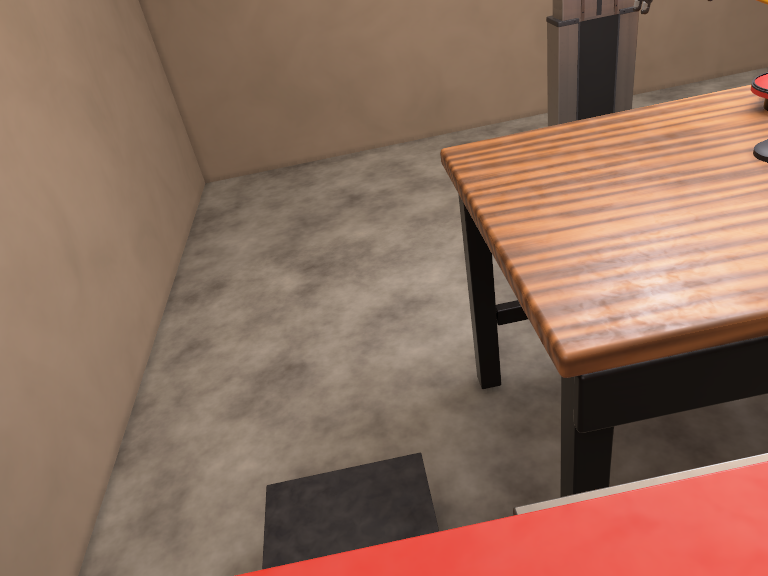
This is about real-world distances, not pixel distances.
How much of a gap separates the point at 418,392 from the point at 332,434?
0.331 m

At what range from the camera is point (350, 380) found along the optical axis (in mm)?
2159

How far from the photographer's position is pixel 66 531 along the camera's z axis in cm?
166.5

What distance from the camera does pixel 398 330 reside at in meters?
2.354

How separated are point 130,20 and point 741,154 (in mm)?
3074

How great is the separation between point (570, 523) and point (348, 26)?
3.722 m

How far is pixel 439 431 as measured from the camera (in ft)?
6.208

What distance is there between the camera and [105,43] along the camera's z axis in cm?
273.4

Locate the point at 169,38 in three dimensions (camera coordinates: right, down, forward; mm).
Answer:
(-1282, -1492, 3507)

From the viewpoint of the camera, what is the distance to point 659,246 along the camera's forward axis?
3.477 ft

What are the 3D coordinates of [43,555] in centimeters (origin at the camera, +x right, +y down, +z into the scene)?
(-89.7, 70.5, 154.6)

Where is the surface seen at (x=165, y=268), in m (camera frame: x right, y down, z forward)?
(-1.082, -0.097, 2.904)

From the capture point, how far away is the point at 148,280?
2654 millimetres

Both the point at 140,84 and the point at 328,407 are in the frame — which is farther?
the point at 140,84

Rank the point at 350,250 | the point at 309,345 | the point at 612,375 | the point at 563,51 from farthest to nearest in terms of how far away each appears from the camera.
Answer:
the point at 350,250 > the point at 309,345 > the point at 563,51 > the point at 612,375

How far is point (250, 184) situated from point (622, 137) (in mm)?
2839

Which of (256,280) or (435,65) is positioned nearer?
(256,280)

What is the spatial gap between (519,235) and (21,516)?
1413mm

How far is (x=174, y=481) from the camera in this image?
1904 millimetres

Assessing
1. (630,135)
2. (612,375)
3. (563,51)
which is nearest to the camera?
(612,375)

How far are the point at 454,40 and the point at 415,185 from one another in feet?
3.404

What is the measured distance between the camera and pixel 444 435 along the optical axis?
1.875 meters

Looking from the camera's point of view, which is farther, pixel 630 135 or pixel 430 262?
pixel 430 262
